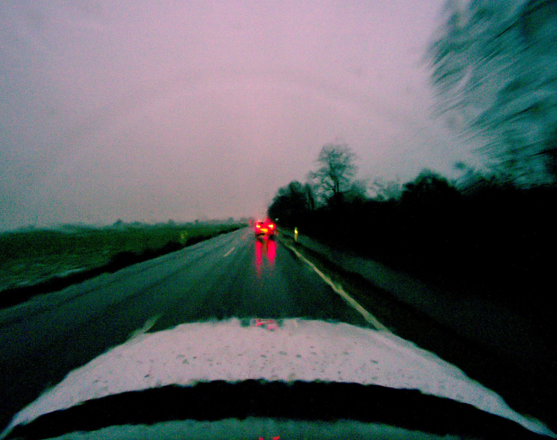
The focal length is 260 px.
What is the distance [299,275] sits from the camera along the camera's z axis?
7206 mm

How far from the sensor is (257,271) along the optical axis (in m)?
7.92

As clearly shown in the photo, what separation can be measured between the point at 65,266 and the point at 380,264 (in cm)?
1828

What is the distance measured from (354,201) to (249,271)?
29957mm

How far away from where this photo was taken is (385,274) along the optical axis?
8561mm

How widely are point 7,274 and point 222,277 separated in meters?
14.8

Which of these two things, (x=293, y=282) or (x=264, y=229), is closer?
(x=293, y=282)

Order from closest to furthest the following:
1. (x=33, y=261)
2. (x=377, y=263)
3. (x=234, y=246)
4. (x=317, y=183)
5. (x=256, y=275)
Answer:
1. (x=256, y=275)
2. (x=377, y=263)
3. (x=234, y=246)
4. (x=33, y=261)
5. (x=317, y=183)

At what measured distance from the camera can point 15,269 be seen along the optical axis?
15224 mm

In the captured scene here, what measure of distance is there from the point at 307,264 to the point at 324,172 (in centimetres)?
2926

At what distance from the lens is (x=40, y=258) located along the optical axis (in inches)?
822

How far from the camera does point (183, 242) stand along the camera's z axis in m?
19.4

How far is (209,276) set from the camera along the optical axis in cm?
717

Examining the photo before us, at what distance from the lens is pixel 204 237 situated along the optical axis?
28654 millimetres

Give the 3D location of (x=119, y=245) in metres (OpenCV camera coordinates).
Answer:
(-20.81, 3.28, 32.94)

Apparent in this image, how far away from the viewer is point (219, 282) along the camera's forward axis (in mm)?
6780

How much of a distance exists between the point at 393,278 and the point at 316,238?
1692cm

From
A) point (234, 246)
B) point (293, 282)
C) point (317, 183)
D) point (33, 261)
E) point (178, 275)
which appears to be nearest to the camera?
point (293, 282)

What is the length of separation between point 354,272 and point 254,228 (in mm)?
14810

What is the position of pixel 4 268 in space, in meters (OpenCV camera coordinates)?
(-18.05, 3.14, 16.04)

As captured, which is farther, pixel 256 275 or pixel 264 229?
pixel 264 229

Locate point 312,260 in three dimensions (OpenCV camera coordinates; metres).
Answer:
(1.35, 1.59, 10.69)

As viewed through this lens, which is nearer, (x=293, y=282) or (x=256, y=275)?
(x=293, y=282)
